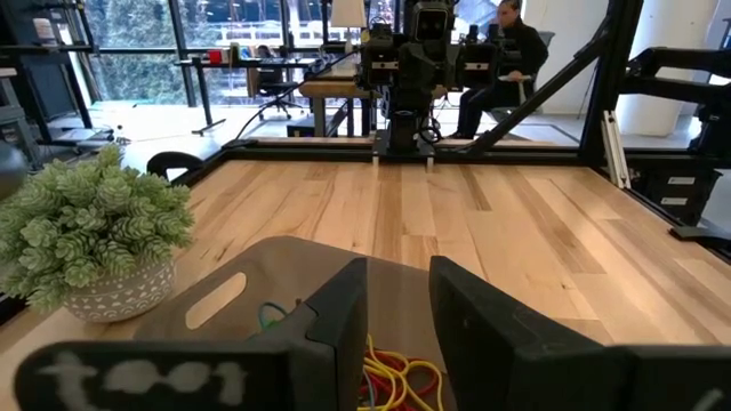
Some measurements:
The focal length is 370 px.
**Question:** Tell me the distance between the camera and pixel 655,256. (Unit: millimetres) Digits only.
**Answer:** 427

**Question:** Tell me the distance between the camera and pixel 711,196. (Unit: millimetres) Digits only.
**Answer:** 732

**Question:** Tell me the distance between the camera and pixel 543,283. (Unit: millimetres) Digits only.
**Answer:** 381

**Question:** Tell me the distance between the camera and pixel 274,117. (Unit: millimetres) Digits only.
**Answer:** 4637

**Question:** Tell me the distance between the camera and pixel 83,122. (Unit: millimetres) Digits only.
**Answer:** 4284

**Question:** Tell me the distance between the camera and pixel 473,283. (Unit: millimetres) Digits only.
**Answer:** 85

